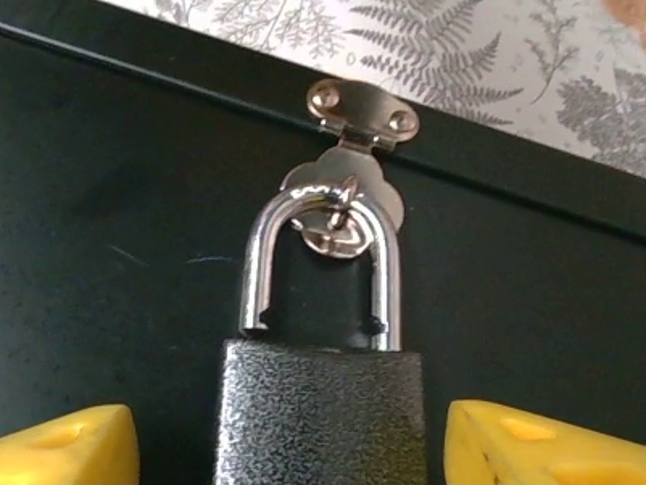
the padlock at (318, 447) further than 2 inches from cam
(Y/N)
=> Y
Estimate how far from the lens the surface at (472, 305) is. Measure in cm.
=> I'd estimate 12.3 centimetres.
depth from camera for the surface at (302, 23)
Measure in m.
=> Maybe 0.364 metres.
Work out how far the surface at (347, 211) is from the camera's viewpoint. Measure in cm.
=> Its depth is about 11.7 centimetres.
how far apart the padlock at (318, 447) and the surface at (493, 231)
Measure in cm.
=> Around 6.0 centimetres.
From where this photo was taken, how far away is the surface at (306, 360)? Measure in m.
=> Maybe 0.096 metres.
